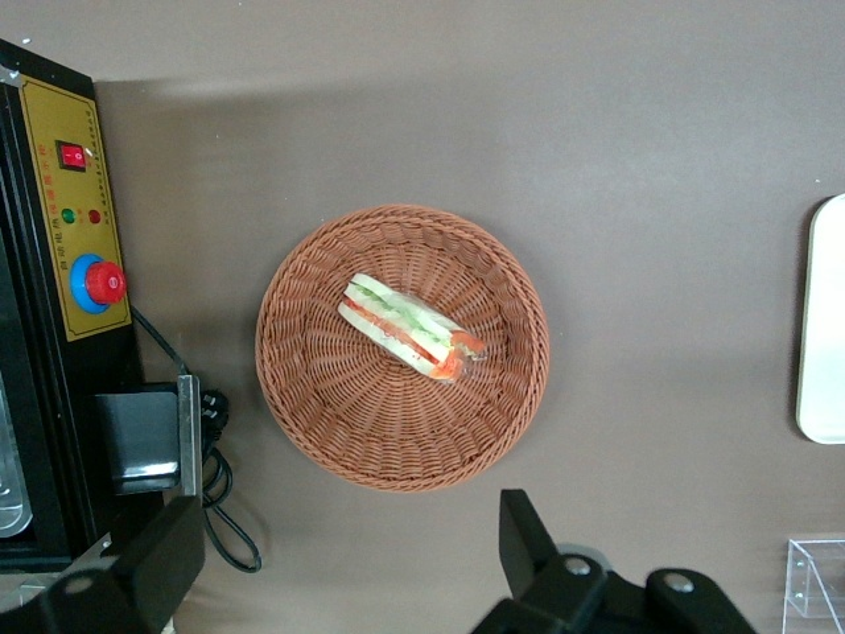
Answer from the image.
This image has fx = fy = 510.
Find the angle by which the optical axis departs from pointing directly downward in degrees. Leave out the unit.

10

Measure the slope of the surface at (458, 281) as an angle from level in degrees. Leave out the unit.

5

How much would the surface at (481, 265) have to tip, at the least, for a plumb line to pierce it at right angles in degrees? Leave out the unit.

61

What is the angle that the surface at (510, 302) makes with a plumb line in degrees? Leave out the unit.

26

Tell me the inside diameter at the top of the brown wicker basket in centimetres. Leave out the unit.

27.3

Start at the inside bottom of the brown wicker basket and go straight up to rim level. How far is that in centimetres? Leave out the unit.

4.4

